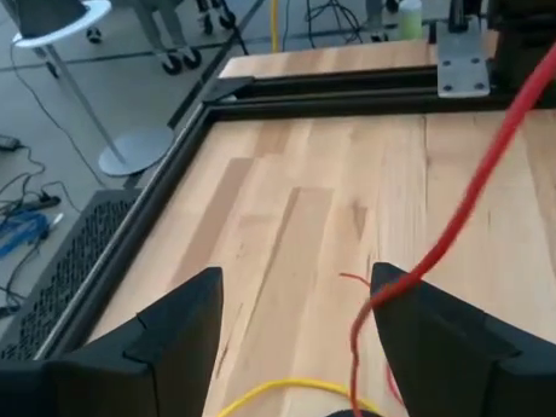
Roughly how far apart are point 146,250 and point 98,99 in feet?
7.658

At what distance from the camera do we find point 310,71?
1.845ft

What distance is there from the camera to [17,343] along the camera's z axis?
1.858ft

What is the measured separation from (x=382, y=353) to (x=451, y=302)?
21.4 cm

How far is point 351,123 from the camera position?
46.4cm

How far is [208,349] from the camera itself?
8.5 centimetres

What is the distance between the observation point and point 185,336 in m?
0.068

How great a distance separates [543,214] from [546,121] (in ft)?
0.420

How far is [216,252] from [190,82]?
2098mm

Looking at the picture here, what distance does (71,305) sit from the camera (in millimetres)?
340

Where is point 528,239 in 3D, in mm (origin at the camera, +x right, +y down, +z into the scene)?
(197, 25, 311)

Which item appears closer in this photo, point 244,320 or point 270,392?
point 270,392

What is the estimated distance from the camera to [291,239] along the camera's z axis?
36.2cm

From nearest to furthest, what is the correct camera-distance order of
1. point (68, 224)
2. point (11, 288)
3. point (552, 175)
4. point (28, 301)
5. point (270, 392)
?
point (270, 392) → point (552, 175) → point (28, 301) → point (11, 288) → point (68, 224)

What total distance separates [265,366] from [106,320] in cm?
15.5

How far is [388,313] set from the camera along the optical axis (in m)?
0.094

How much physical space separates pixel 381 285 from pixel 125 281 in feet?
1.071

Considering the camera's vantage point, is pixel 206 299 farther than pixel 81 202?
No

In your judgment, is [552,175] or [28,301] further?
[28,301]

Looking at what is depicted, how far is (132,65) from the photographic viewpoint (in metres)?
2.628

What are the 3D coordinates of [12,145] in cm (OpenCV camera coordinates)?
(-153.9, -36.5, 221.0)

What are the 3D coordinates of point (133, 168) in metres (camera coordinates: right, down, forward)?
(-0.668, -0.184, 1.787)

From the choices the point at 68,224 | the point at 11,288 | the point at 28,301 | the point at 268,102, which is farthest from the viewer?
the point at 68,224
